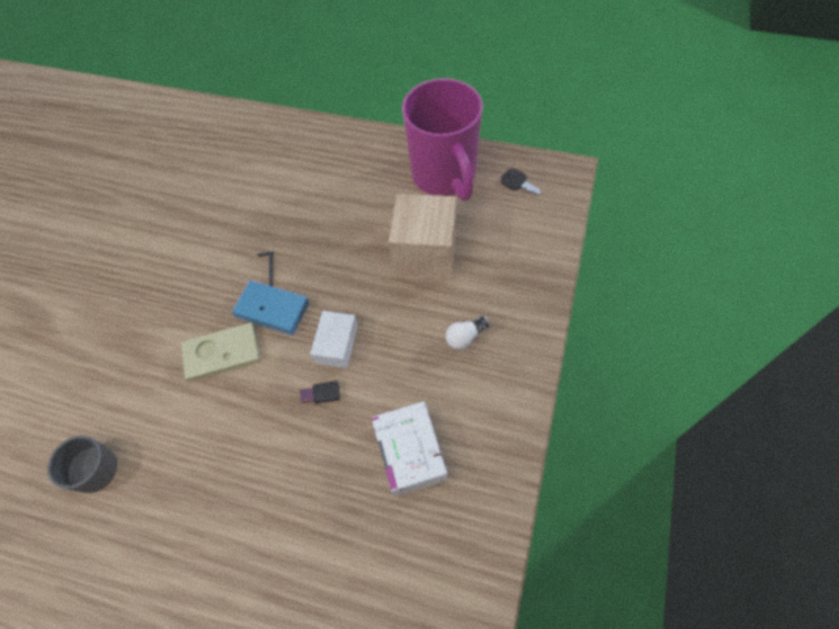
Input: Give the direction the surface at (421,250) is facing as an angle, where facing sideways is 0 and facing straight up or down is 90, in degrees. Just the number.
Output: 1
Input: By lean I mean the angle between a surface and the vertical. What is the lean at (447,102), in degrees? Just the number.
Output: 2
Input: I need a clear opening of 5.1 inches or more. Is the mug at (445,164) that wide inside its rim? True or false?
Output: False
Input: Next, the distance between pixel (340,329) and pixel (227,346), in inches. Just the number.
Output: 4.3
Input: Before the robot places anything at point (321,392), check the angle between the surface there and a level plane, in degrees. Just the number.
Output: 1
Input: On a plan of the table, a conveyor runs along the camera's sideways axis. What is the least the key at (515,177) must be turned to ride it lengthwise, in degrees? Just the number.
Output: 40
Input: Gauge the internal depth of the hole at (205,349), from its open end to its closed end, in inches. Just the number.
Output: 0.2
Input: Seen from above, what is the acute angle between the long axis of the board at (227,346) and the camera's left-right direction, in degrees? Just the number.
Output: 16
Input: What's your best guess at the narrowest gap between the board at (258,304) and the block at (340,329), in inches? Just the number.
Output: 1.0
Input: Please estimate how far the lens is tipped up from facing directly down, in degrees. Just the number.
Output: 28
